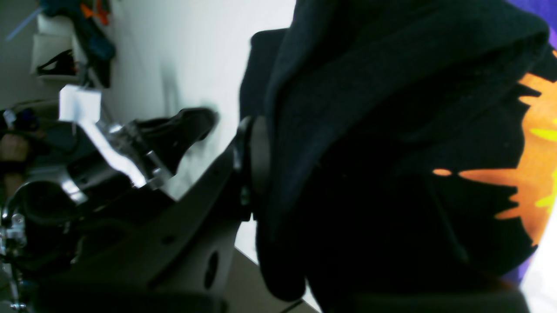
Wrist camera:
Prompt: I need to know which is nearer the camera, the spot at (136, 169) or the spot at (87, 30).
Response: spot at (136, 169)

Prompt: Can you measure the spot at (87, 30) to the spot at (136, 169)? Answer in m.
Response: 0.557

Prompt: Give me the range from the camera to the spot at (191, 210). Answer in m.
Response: 0.069

